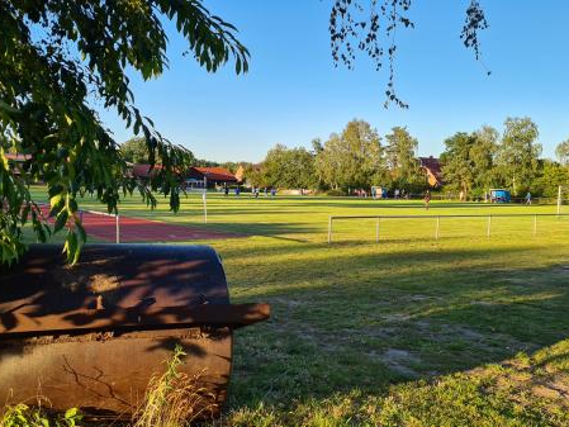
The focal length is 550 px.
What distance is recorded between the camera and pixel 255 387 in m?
4.73

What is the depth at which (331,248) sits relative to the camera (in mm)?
17040

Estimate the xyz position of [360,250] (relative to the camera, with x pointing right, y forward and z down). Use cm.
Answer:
(231, 1697, 112)

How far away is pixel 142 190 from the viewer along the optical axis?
3.44 meters

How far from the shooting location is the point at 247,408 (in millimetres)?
4219

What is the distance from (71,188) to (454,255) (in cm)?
1568

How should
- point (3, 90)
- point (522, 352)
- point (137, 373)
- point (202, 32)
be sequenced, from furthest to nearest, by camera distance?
point (522, 352), point (137, 373), point (202, 32), point (3, 90)

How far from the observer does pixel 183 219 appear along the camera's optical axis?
28422 mm

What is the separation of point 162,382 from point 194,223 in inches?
903

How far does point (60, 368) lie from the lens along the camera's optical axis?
325 centimetres

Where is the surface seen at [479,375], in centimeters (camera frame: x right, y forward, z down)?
(189, 547, 158)

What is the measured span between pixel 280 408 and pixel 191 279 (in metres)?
1.44

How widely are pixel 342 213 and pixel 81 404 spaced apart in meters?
36.8

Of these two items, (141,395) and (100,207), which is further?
(100,207)

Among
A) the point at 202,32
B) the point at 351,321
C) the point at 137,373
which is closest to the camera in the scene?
the point at 202,32

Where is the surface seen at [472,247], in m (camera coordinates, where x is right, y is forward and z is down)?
(6.31, 18.96, 1.15)

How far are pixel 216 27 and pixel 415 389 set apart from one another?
3544mm

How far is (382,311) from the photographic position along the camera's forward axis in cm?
828

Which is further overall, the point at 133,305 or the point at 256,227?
the point at 256,227

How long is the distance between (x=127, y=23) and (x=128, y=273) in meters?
1.51

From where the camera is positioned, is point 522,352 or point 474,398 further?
point 522,352

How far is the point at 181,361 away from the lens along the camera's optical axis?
137 inches

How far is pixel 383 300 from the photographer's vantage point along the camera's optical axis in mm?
9056
